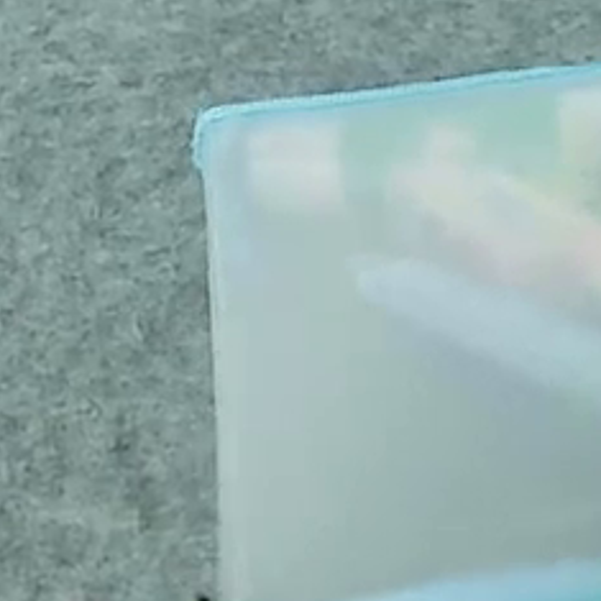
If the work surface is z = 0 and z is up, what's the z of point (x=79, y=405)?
0.0 cm

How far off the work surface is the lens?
19.7 cm

